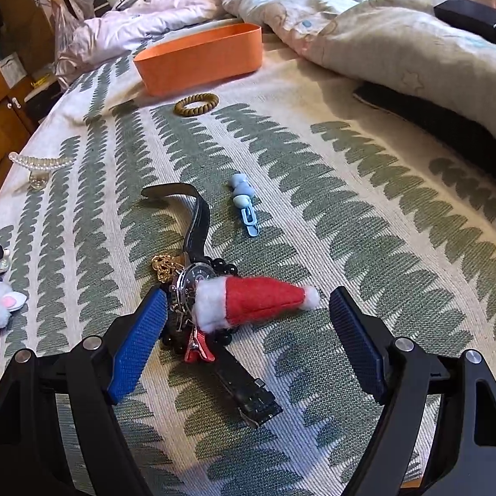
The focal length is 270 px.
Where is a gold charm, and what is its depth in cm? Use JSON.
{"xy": [164, 265], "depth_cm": 17.5}
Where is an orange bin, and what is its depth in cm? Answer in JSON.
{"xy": [224, 52], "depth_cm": 31.8}
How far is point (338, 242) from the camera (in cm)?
16.4
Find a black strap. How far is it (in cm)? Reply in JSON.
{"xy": [198, 230], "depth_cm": 17.3}
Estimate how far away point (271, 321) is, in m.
0.15
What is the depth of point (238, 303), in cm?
12.5
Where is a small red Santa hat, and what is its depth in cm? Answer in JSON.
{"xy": [226, 302], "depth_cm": 12.4}
